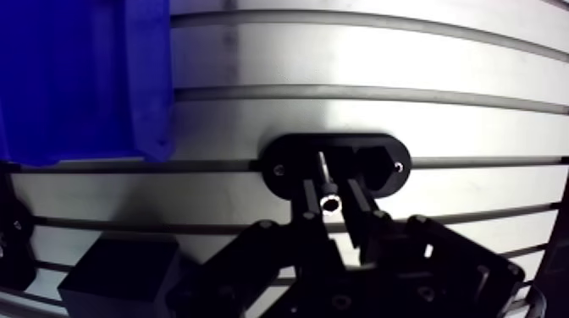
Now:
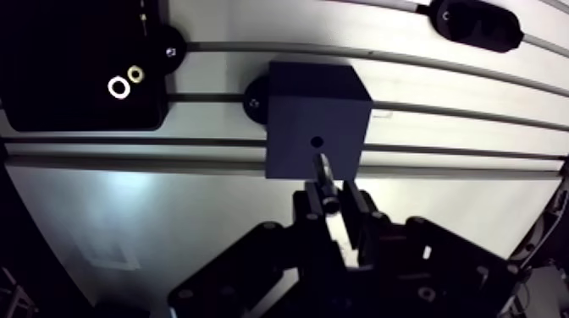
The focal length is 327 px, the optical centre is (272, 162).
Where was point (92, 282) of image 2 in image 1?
out of view
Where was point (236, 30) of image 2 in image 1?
[64, 208]
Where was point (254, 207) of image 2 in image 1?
out of view
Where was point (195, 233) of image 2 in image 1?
out of view
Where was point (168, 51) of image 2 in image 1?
[15, 223]
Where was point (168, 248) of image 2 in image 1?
out of view
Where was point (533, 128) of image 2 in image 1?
hidden
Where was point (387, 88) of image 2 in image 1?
hidden
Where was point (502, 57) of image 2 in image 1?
[394, 196]
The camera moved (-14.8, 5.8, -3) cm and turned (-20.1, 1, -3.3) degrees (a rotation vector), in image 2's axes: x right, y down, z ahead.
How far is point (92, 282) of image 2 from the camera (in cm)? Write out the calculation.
Match in image 1: out of view, so can't triangulate
Depth by eye ≈ 48.5 cm
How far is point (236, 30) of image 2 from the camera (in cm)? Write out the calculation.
Match in image 1: (64, 208)
Lens distortion: too large to triangulate
Depth by eye ≈ 25.6 cm
